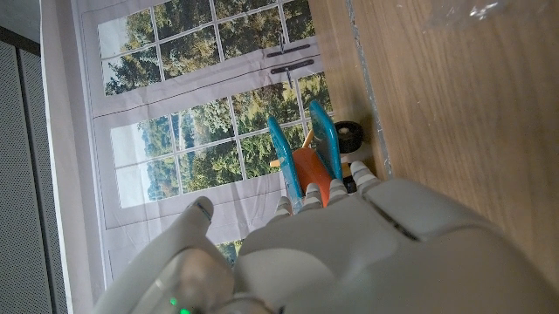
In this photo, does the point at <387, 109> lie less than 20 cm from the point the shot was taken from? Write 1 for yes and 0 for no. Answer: 0
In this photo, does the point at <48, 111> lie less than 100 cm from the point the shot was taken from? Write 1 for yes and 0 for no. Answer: 1
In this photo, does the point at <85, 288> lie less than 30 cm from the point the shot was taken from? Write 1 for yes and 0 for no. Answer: 0
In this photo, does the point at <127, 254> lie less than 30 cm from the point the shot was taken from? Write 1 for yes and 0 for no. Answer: 0
